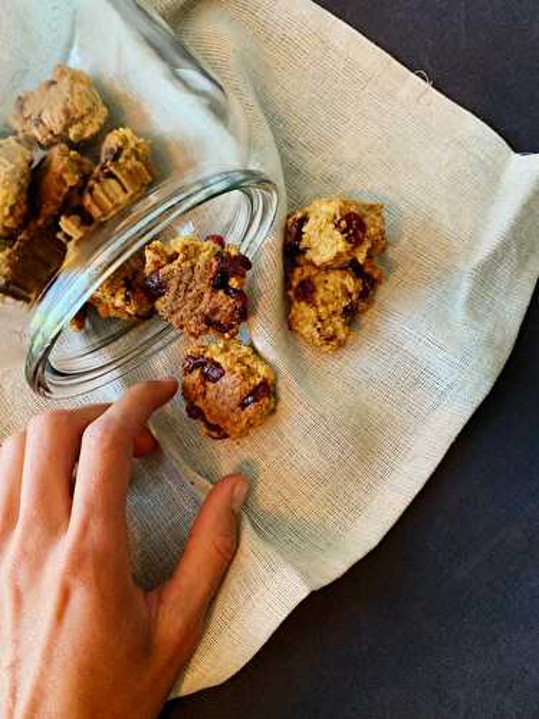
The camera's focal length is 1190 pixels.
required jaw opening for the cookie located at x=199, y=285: 2in
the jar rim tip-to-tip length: 4in
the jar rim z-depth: 16in
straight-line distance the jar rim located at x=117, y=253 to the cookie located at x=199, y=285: 2in
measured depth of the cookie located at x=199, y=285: 17in
